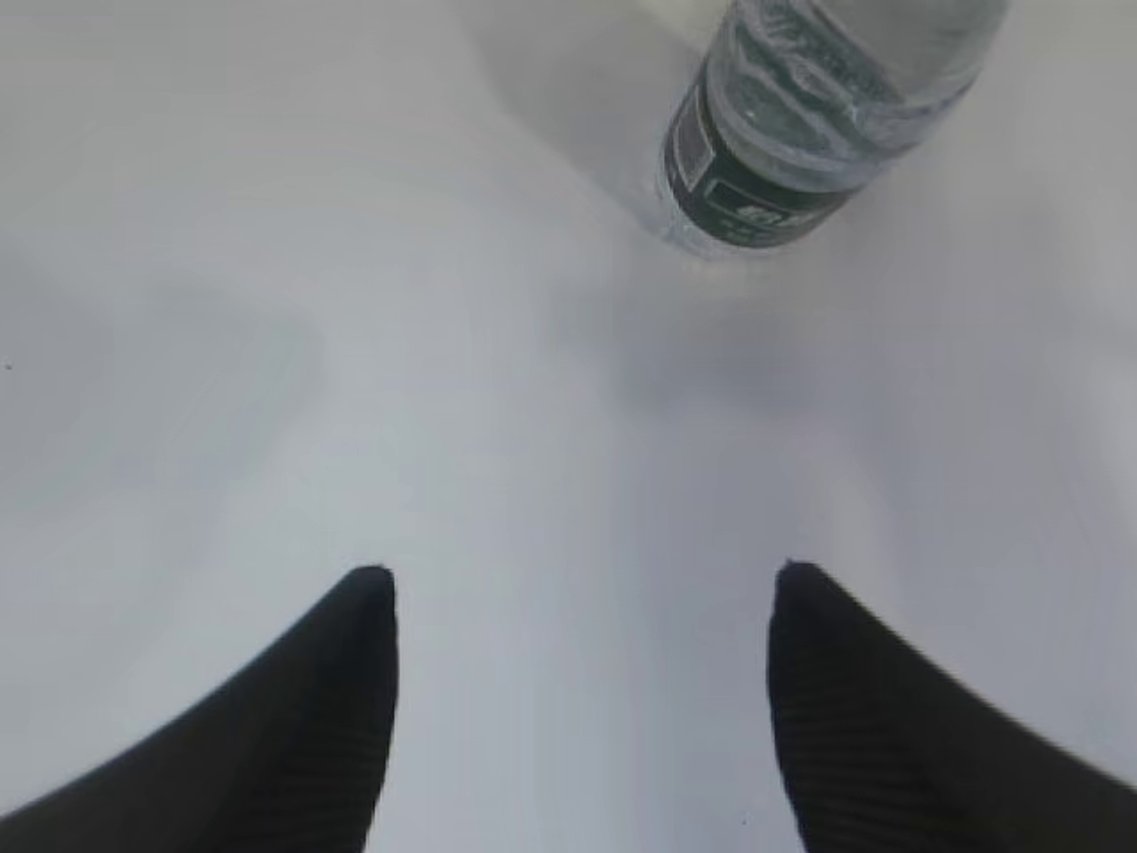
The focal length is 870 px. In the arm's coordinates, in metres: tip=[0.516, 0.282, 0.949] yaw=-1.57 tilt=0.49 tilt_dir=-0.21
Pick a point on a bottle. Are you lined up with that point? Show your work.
Bottle: pixel (811, 93)
Spot straight below the gripper: (520, 550)
Error right in the picture: about 0.055 m
Error up in the picture: about 0.105 m
Picture right, in the arm's axes = (cos(yaw), sin(yaw)) = (cos(-1.57), sin(-1.57)) = (0.001, -1.000)
Picture up, in the arm's axes = (-sin(yaw), cos(yaw)) = (1.000, 0.001)
Move = error right * picture right + error up * picture up = 0.055 * (0.001, -1.000) + 0.105 * (1.000, 0.001) = (0.105, -0.055) m
New position = tip + move = (0.516, 0.282) + (0.105, -0.055) = (0.621, 0.227) m
Length of the move = sqrt(0.105^2 + (-0.055)^2) = 0.119 m
Lined up (within 0.02 m)? 0.119 >= 0.02, so no
